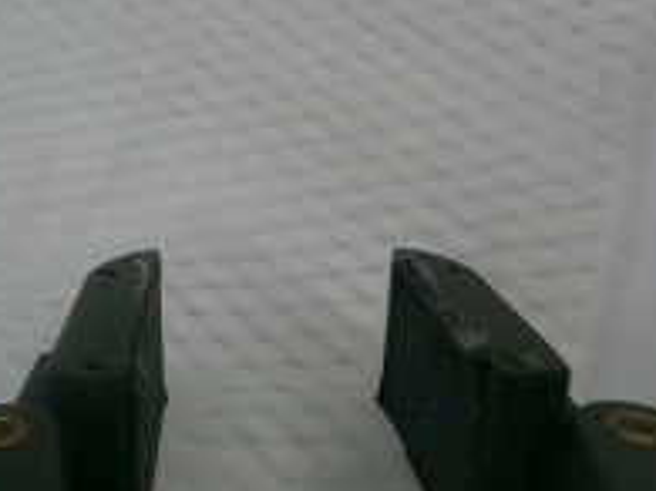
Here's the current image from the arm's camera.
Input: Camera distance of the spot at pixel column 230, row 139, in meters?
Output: Close to 0.155 m.
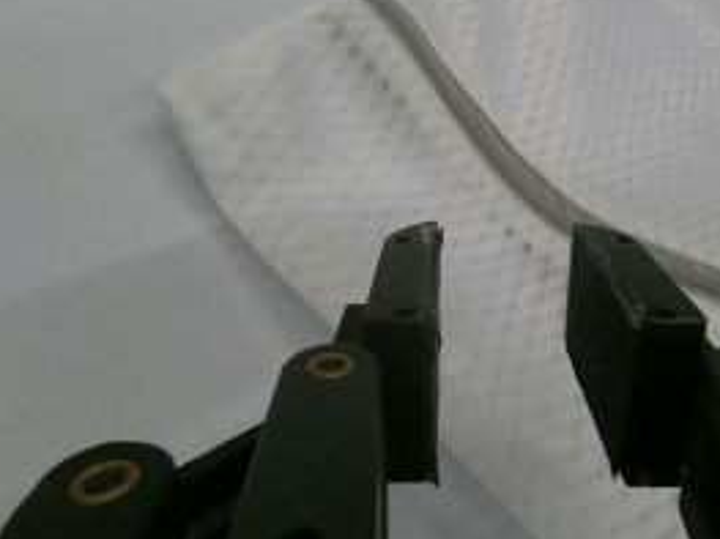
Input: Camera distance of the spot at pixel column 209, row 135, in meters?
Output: Close to 0.158 m.
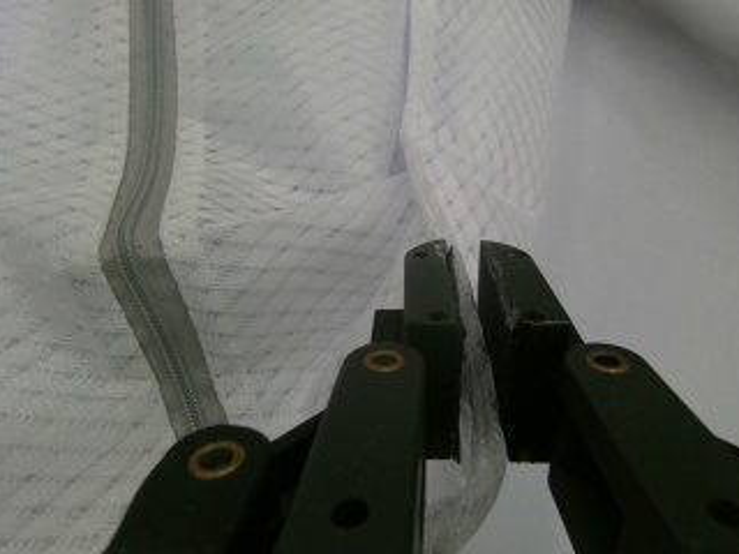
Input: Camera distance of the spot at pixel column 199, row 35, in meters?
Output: Close to 0.172 m.
